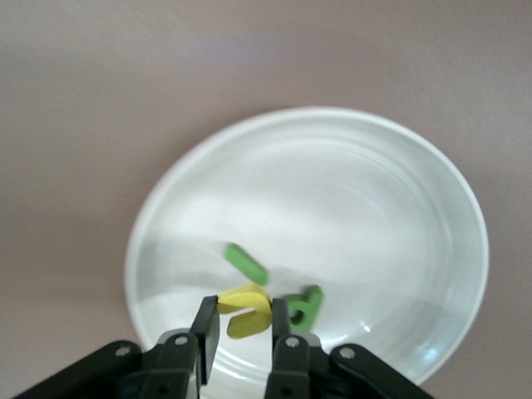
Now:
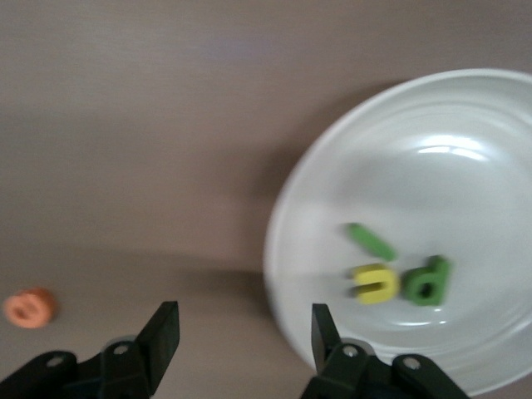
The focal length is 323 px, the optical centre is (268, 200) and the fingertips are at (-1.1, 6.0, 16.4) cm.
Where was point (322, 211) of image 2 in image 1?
[199, 227]
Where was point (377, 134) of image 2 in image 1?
[263, 157]
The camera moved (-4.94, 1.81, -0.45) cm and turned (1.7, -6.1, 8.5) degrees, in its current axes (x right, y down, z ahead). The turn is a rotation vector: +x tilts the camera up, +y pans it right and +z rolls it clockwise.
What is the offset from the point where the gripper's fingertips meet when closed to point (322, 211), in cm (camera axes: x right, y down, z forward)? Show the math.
Match in image 1: (199, 227)
Lens distortion: small
With the camera's turn undone = (199, 227) rotated by (-1.7, 6.1, -8.5) degrees = (239, 243)
Shift in x = 239 - 322 = -83 px
Pixels from centre = 239 - 268 = -29 px
Depth = (focal length * move right - pixels from centre * move ahead) / shift = (323 * (-4.94) - (-29) * (-0.45)) / (-83) = (-1595.62 - 13.05) / (-83) = -1608.67 / (-83) = 19.4 cm
Right of the camera = (x - centre x) * depth / focal length = (322 - 268) * 19.4 / 323 = 3.2 cm
Down from the camera = (y - centre y) * depth / focal length = (211 - 200) * 19.4 / 323 = 0.7 cm
Offset = (right, down, depth) - fingertips = (3.2, 0.7, 19.4) - (-1.1, 6.0, 16.4) = (4.3, -5.3, 3.0) cm
Between the fingers? no
